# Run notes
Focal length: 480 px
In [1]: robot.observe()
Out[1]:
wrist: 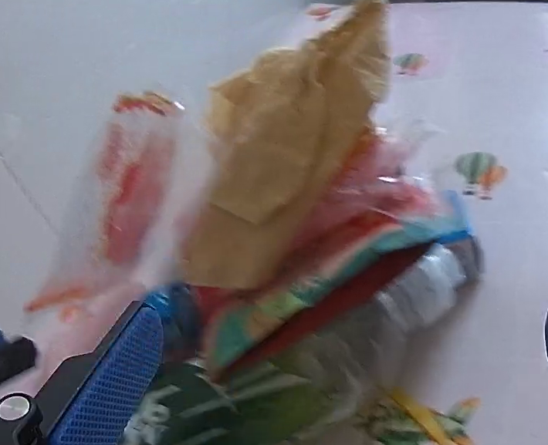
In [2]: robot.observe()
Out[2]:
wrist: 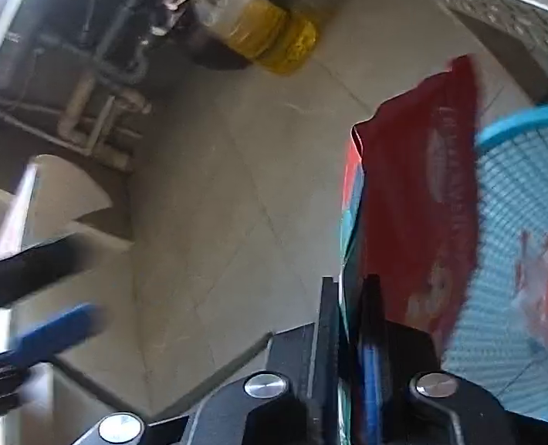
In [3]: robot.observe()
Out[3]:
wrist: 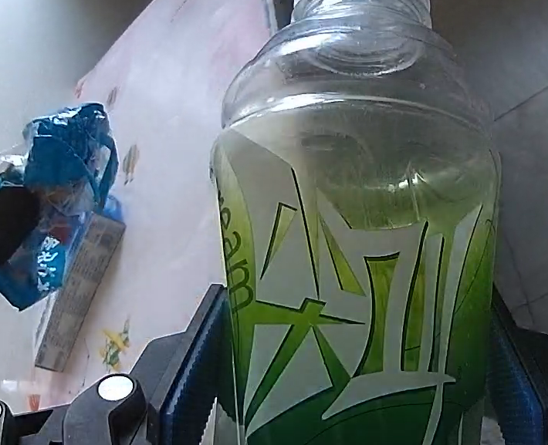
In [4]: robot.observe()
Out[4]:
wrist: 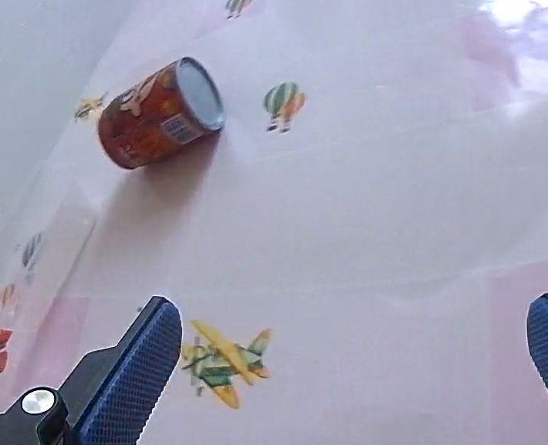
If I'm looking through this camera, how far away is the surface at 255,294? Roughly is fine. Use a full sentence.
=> The surface at 255,294 has a depth from the camera of 0.25 m.
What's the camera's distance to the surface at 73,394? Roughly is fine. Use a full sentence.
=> As far as I can tell, the surface at 73,394 is 0.08 m from the camera.
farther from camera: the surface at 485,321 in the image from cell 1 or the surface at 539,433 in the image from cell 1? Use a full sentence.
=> Between the surface at 539,433 in the image from cell 1 and the surface at 485,321 in the image from cell 1, the one that lies farther from the camera is the surface at 485,321 in the image from cell 1.
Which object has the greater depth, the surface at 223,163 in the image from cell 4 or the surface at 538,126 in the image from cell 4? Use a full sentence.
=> Of the two, the surface at 223,163 in the image from cell 4 and the surface at 538,126 in the image from cell 4, the farther is the surface at 223,163 in the image from cell 4.
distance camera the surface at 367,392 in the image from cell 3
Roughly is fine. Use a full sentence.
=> The z-distance from the camera to the surface at 367,392 in the image from cell 3 is 0.08 m.
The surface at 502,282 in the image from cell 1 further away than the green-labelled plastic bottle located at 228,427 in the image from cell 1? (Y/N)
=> Y
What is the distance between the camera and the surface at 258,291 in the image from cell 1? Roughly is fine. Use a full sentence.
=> From the lens, the surface at 258,291 in the image from cell 1 is about 0.22 m away.
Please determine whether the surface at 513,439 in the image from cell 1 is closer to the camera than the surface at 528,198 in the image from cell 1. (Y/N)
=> Y
